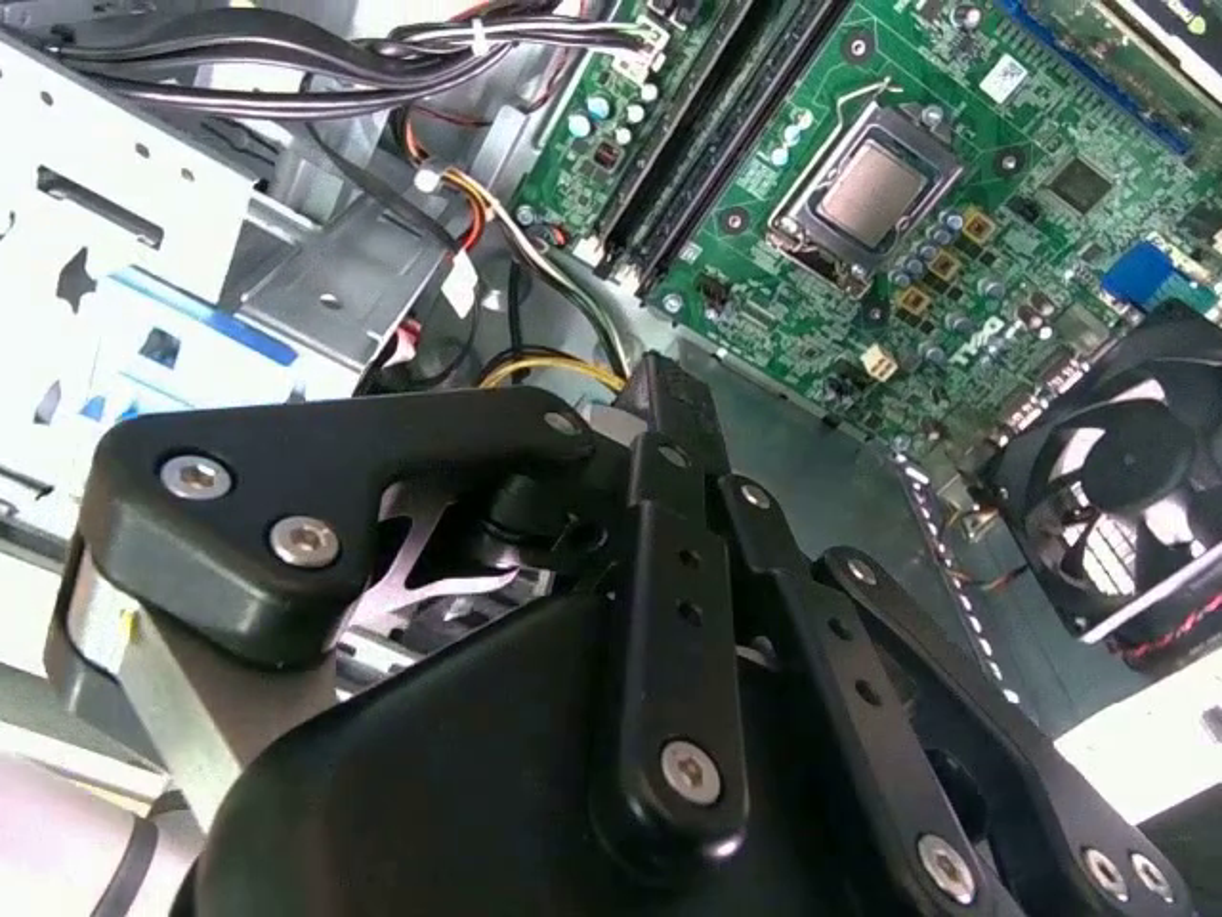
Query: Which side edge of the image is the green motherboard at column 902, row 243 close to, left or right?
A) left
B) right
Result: B) right
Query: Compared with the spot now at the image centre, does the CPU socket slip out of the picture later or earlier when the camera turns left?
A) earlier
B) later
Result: A) earlier
